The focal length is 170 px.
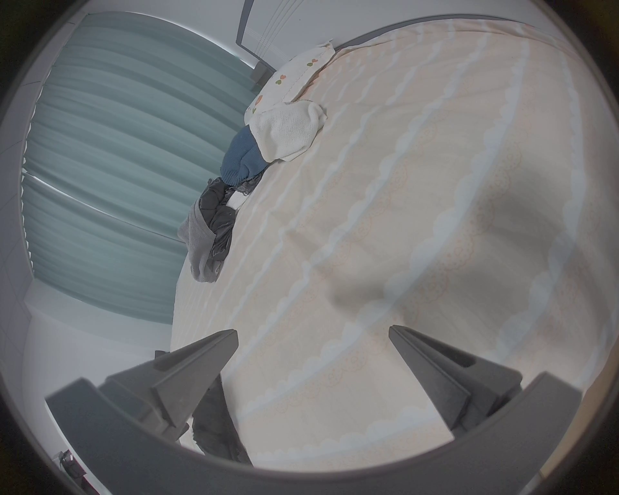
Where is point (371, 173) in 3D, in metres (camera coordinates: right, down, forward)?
(0.064, -0.076, 0.155)

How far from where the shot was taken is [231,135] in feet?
3.742

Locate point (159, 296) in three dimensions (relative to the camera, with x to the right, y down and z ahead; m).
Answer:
(-1.937, 0.618, 1.669)

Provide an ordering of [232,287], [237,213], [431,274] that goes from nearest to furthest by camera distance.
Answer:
[431,274], [232,287], [237,213]

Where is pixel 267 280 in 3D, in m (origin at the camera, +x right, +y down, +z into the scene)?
(-0.058, 0.045, 0.230)

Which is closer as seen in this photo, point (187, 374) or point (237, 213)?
point (187, 374)

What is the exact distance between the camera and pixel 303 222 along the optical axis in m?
0.211

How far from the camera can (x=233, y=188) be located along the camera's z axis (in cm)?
42.4

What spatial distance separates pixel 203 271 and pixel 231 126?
1333 mm

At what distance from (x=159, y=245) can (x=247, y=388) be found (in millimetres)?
1875

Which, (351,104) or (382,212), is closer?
(382,212)

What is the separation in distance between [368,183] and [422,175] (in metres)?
0.053

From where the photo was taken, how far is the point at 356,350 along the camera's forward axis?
0.116 metres

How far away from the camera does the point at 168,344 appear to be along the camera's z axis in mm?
1775

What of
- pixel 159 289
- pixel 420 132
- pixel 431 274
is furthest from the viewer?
pixel 159 289

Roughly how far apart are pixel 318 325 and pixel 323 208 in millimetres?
126

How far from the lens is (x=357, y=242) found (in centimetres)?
14.6

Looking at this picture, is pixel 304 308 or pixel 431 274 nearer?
pixel 431 274

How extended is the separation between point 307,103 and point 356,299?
0.335m

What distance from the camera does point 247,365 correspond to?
0.685ft

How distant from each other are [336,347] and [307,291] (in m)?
0.063

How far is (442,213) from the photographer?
0.099 metres

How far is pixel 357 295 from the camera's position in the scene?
13.1cm
